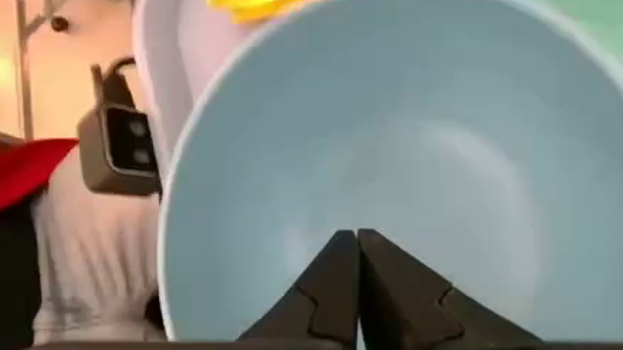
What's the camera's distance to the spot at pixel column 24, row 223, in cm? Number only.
65.0

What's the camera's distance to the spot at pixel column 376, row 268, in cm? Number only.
8.3

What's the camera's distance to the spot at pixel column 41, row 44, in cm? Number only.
204.2

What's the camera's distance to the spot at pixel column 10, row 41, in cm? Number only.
220.5

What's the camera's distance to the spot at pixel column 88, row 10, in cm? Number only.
186.7

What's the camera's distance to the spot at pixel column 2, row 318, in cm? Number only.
57.1

